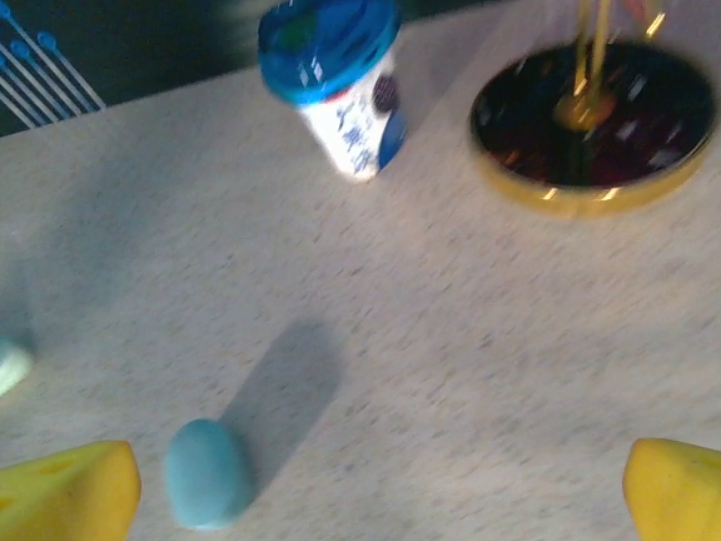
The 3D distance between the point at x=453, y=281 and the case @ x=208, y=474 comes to 17.9 cm.
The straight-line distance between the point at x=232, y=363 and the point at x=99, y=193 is 27.7 cm.
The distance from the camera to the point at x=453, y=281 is 30.6 cm.
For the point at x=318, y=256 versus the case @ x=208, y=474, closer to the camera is the case @ x=208, y=474.
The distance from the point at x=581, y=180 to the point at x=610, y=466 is 16.3 cm.
